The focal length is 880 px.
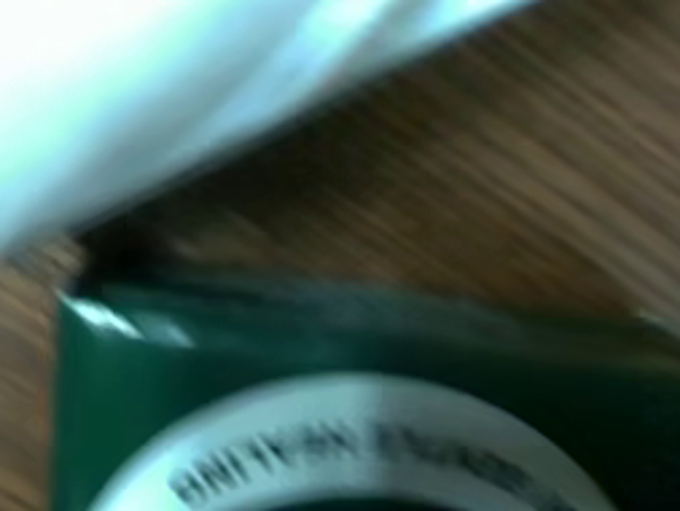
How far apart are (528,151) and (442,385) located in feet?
0.121

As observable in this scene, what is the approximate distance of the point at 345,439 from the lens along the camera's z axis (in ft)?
0.253

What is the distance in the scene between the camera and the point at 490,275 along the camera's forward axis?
0.105 meters

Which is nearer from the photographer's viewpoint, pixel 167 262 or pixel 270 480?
pixel 270 480

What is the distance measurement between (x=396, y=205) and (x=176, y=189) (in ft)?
0.084

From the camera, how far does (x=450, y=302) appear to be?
4.12 inches

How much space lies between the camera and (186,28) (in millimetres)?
71

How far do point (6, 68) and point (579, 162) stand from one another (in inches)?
2.55

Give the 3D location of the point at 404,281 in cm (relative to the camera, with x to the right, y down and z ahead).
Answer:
(0.8, 0.3, 10.4)

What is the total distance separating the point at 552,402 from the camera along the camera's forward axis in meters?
0.079

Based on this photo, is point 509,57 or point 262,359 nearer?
point 262,359

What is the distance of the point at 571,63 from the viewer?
0.102m

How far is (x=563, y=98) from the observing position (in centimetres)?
10.2

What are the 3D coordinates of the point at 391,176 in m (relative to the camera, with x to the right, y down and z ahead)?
(0.006, -0.009, 0.102)

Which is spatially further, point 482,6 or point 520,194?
point 520,194

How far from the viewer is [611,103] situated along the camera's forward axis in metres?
0.103

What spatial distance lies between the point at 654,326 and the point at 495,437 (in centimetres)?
3.9

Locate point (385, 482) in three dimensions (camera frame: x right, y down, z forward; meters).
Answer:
(0.004, 0.020, 0.078)

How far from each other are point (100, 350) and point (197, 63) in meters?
0.026

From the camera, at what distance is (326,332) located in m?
0.077
